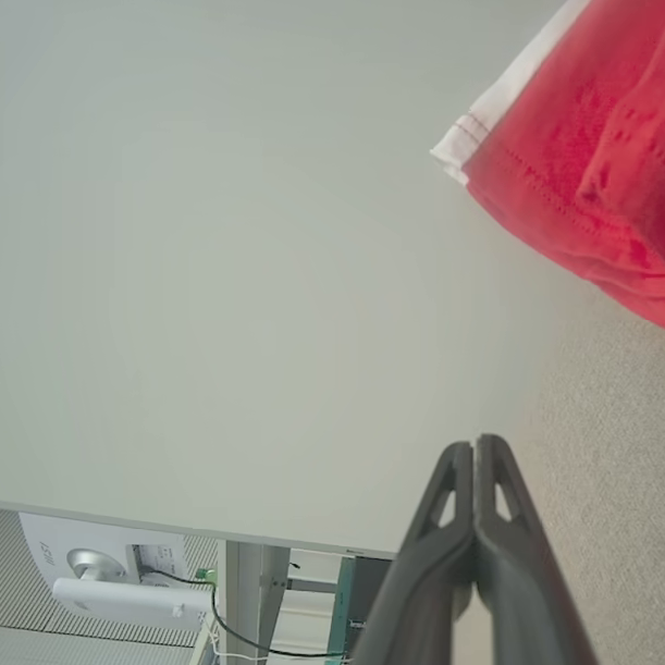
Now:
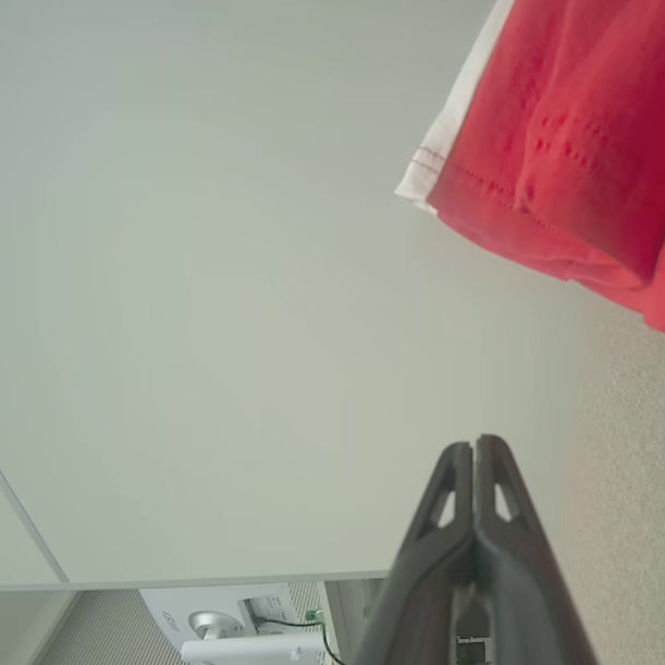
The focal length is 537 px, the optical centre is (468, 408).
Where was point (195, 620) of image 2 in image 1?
[74, 557]
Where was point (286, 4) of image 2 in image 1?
out of view
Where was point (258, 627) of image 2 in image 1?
[143, 576]
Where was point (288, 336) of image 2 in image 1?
[244, 281]
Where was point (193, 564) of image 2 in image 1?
[87, 497]
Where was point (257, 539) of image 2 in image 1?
[163, 484]
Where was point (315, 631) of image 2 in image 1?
[203, 590]
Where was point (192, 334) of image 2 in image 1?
[140, 255]
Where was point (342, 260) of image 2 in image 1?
[318, 216]
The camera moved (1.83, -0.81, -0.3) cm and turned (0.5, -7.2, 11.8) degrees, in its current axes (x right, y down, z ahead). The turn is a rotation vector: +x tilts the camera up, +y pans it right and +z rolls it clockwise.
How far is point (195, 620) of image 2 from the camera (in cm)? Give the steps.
Match in image 1: (74, 557)
Lens distortion: small
Without the rotation = (74, 557) rotated by (-0.5, 7.2, -11.8) degrees = (203, 616)
Shift in x = 203 - 195 = 8 px, too small to triangulate
Depth by eye ≈ 129.0 cm
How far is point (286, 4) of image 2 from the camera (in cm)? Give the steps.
Match in image 1: out of view, so can't triangulate
Depth by eye ≈ 58.5 cm
